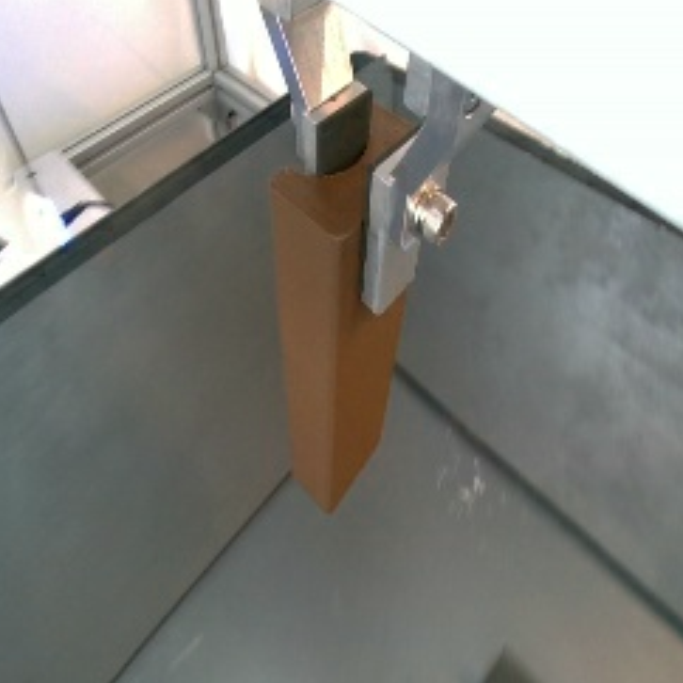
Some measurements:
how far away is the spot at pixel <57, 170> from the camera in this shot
It's about 63.1 cm away.
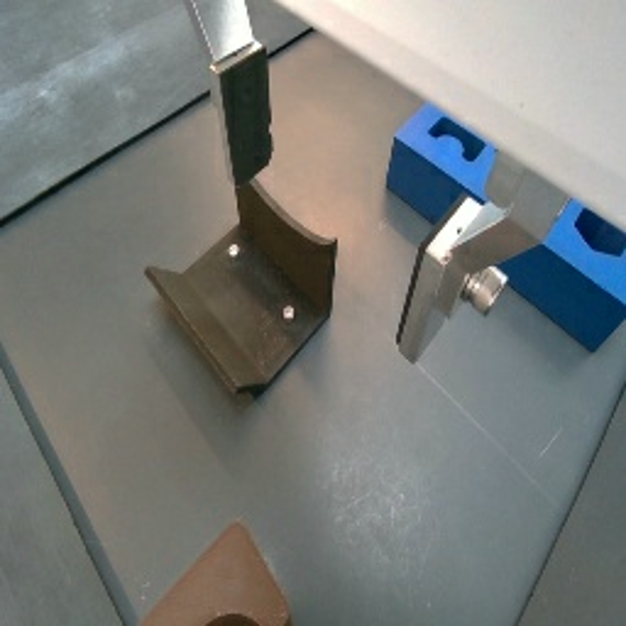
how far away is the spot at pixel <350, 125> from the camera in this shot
It's about 46.5 cm away.
